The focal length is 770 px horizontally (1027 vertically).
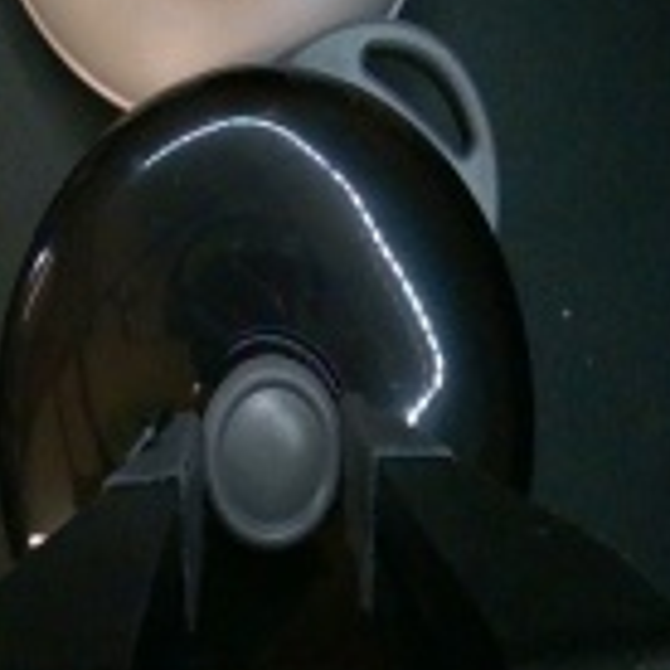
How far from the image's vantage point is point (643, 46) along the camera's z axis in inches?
9.65

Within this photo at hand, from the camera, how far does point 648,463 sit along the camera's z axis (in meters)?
0.244

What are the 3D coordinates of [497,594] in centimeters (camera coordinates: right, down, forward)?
(1.7, 2.1, 8.5)

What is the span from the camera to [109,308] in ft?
0.459

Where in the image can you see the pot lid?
(264, 298)

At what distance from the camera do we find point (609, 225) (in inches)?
9.54

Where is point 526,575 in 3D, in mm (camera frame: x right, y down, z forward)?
(21, 20, 88)

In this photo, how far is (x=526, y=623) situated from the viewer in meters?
0.080

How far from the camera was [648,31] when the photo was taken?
24.5 centimetres

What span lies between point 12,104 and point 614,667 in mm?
204

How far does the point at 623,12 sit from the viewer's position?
0.244 metres

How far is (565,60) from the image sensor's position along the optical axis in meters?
0.241

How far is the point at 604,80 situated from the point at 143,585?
204mm

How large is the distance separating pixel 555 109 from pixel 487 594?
0.583 ft
